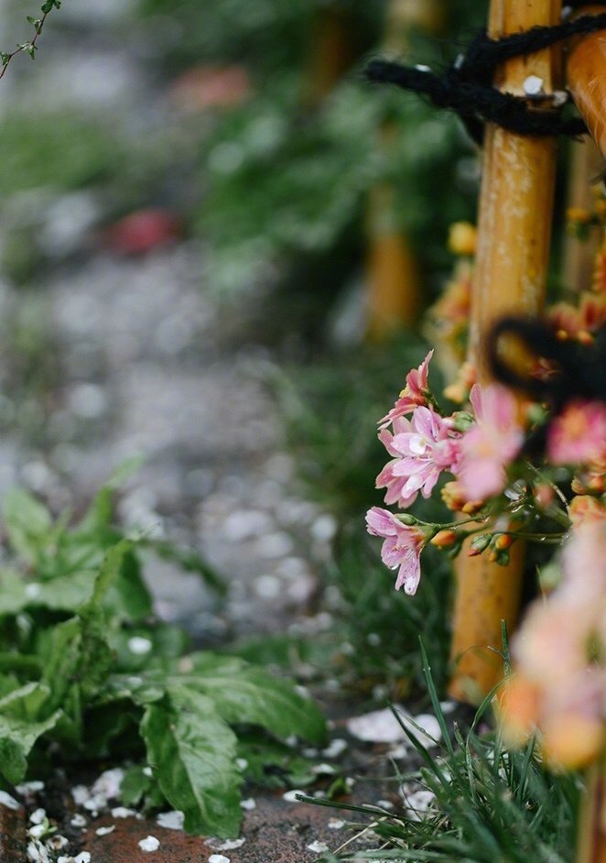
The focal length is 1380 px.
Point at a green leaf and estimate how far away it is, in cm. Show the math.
Pixel: (194, 762)
Endpoints: (170, 689), (225, 837)
Size in pixels = sqrt((225 - 170)**2 + (837 - 689)**2) = 158 px
Real size ~ 4.6 cm
Distance = focal length * real size / size in pixels = 1380 * 4.6 / 158 = 40.2 cm
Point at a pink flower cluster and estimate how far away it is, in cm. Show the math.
Pixel: (437, 457)
Endpoints: (382, 556), (490, 386)
Size in pixels = sqrt((490 - 382)**2 + (556 - 386)**2) = 201 px
Real size ~ 5.2 cm
Distance = focal length * real size / size in pixels = 1380 * 5.2 / 201 = 35.7 cm
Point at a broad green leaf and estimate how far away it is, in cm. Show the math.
Pixel: (254, 696)
Endpoints: (182, 661), (325, 731)
Size in pixels = sqrt((325 - 182)**2 + (731 - 661)**2) = 159 px
Real size ~ 4.9 cm
Distance = focal length * real size / size in pixels = 1380 * 4.9 / 159 = 42.5 cm
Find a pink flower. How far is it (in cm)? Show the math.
Pixel: (489, 442)
Endpoints: (477, 499), (499, 385)
Size in pixels = sqrt((499 - 477)**2 + (499 - 385)**2) = 116 px
Real size ~ 2.7 cm
Distance = focal length * real size / size in pixels = 1380 * 2.7 / 116 = 32.1 cm
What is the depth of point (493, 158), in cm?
41.2
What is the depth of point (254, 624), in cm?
54.0
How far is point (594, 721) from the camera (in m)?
0.28
